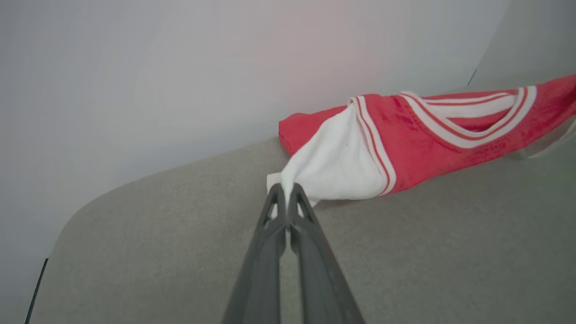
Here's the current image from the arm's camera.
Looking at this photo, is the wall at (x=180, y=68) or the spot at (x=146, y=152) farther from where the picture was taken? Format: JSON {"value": "spot at (x=146, y=152)"}
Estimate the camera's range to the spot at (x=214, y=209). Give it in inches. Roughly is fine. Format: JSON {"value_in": 11}
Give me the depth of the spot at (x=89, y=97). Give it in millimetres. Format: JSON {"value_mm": 365}
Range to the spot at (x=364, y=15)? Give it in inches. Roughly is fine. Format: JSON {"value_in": 16}
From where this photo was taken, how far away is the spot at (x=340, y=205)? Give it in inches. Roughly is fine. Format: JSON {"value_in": 11}
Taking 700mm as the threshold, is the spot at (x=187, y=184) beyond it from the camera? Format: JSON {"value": false}
